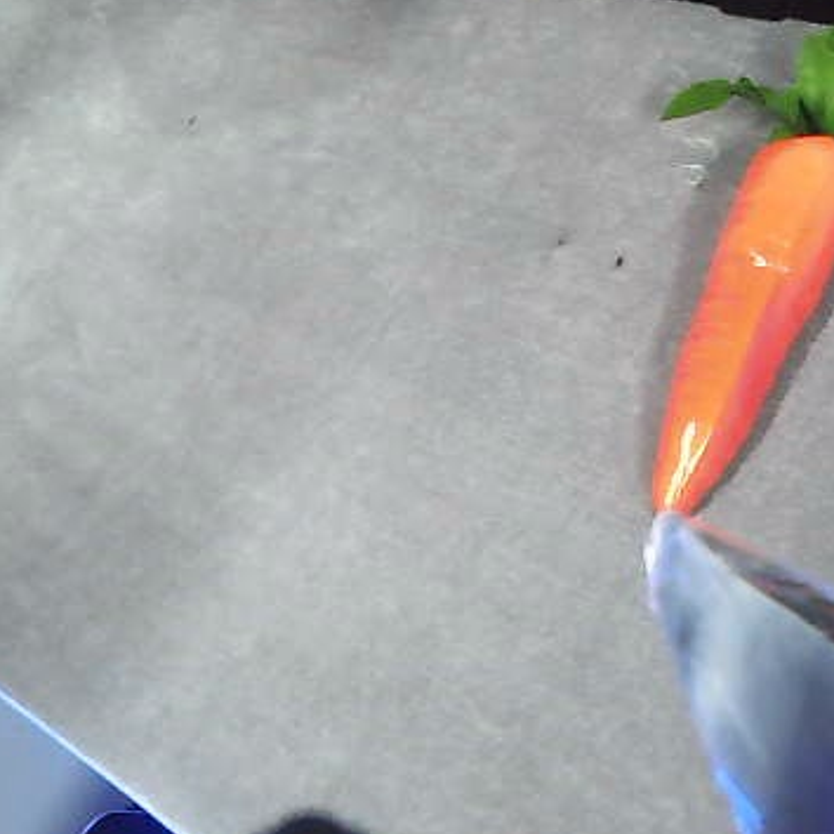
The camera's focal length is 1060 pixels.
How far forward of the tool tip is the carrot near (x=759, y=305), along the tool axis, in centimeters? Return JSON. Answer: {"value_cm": 21.1}
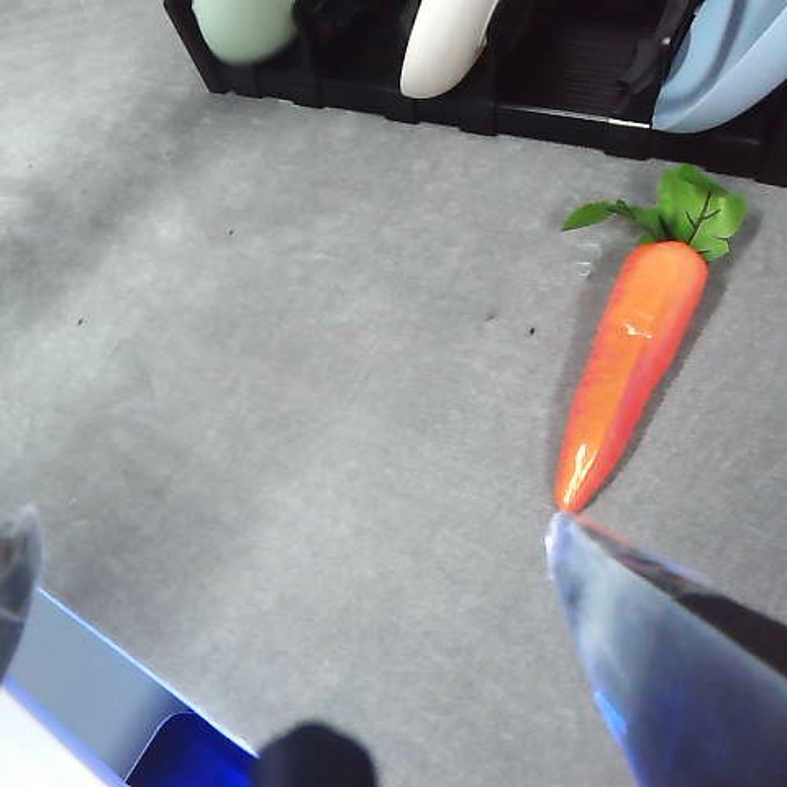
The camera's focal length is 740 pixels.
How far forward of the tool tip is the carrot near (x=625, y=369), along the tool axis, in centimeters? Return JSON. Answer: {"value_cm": 20.7}
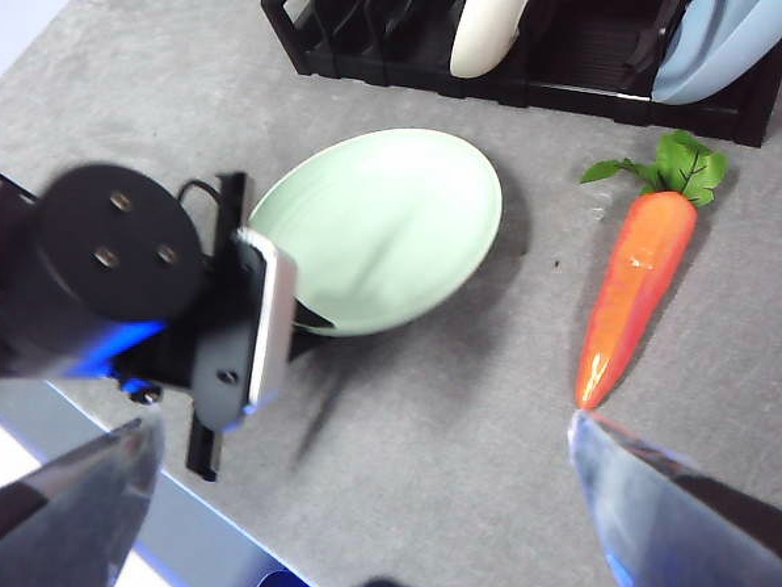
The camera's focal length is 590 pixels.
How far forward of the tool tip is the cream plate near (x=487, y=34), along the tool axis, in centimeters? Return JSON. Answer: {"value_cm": 31.1}
